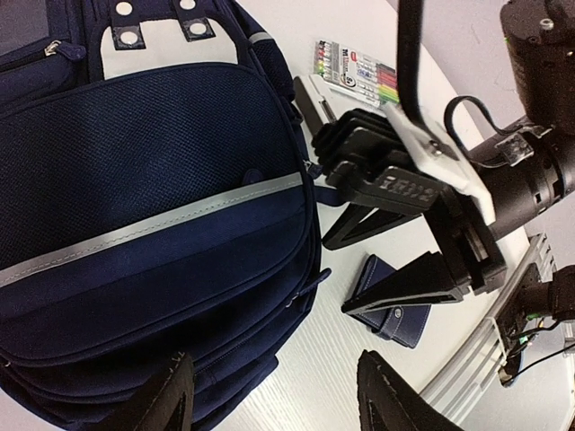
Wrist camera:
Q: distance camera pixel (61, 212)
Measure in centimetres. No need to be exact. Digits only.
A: 14
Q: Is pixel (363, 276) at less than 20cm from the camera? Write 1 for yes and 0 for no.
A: 0
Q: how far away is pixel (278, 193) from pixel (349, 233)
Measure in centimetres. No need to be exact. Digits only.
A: 6
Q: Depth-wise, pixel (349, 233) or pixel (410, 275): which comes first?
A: pixel (410, 275)
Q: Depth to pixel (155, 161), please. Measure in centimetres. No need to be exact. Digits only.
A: 17
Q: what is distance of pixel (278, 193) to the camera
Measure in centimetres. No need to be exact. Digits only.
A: 20
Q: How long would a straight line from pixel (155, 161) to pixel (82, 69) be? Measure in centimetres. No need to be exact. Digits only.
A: 10
